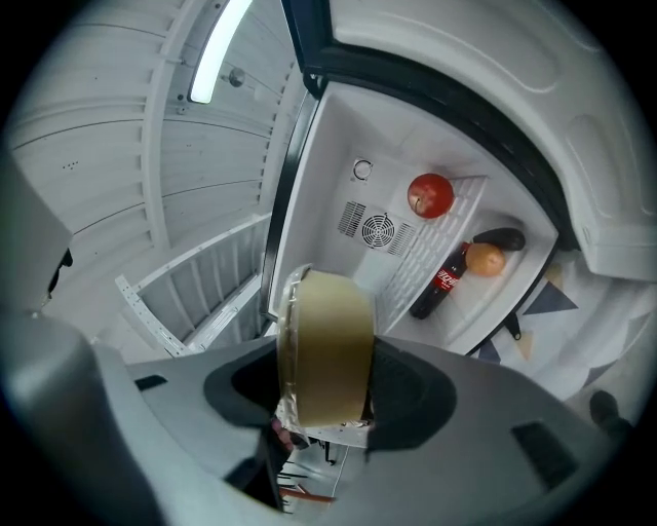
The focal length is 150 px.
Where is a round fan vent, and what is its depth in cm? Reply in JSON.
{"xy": [378, 232], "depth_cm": 37.2}
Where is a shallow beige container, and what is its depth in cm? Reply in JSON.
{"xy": [329, 344], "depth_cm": 7.3}
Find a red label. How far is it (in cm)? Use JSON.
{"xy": [442, 279], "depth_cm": 33.6}
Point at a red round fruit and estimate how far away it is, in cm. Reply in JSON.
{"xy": [431, 194], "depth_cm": 21.4}
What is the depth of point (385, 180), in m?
0.32
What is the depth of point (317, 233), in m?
0.39
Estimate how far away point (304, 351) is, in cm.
6.9
